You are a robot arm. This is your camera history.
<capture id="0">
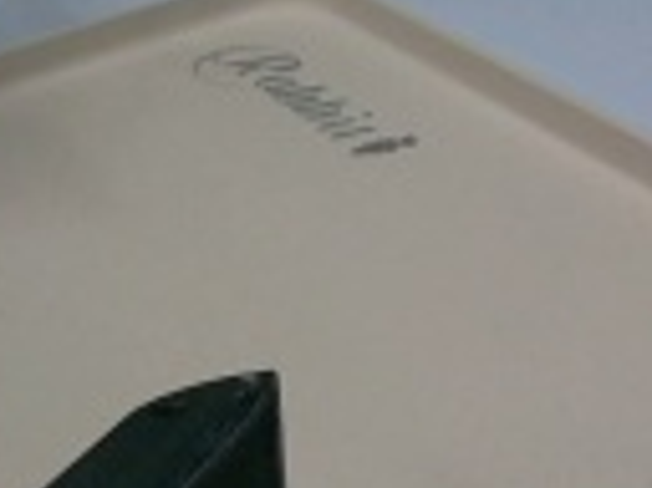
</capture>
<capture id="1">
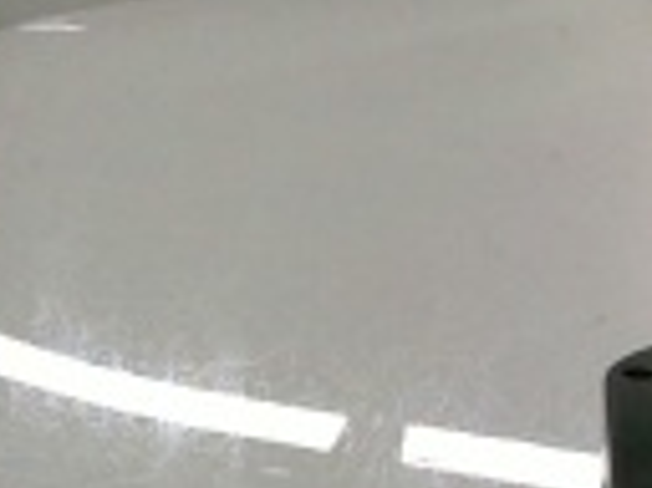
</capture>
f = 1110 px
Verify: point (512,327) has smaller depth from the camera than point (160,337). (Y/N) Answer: Y
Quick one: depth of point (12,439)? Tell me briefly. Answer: I'd estimate 23.8 cm.
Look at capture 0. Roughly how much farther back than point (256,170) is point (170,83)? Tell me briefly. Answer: Point (170,83) is 5.4 cm farther back.
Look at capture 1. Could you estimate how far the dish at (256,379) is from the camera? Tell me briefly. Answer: 20.4 cm or so.
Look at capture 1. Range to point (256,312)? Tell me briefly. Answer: The depth is 20.6 cm.
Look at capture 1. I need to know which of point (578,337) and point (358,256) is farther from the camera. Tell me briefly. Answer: Point (358,256) is further.
